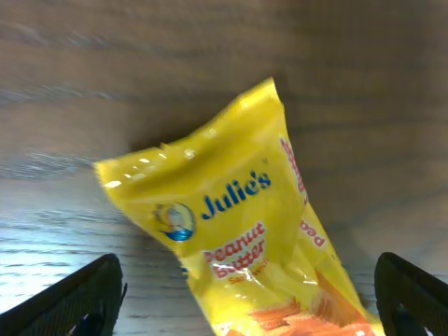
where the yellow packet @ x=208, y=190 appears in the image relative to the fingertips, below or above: above
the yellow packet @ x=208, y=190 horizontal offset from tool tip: left 10 mm
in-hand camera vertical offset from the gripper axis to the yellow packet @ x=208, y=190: up 27 mm
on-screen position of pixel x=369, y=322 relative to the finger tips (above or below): below
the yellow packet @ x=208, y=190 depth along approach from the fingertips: 7 mm
